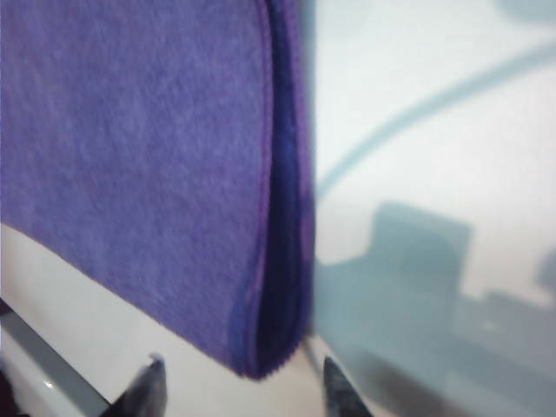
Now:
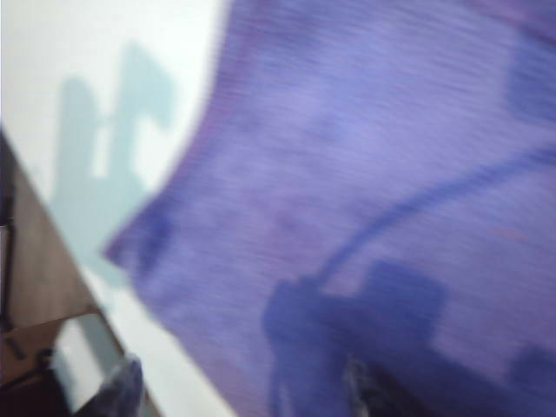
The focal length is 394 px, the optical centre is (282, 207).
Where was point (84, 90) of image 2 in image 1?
out of view
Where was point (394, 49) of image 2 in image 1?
out of view
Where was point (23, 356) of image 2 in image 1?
out of view
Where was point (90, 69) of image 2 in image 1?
out of view
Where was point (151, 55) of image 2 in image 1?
out of view
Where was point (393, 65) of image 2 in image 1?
out of view
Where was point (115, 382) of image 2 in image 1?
on the gripper
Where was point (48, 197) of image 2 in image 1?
out of view
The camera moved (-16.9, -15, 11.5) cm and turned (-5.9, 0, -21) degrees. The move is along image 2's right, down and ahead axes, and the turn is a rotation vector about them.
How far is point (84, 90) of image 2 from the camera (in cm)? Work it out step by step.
Match in image 1: out of view, so can't triangulate
Depth by eye ≈ 27.1 cm
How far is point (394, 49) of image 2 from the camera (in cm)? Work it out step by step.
Match in image 1: out of view, so can't triangulate
Depth by eye ≈ 10.4 cm
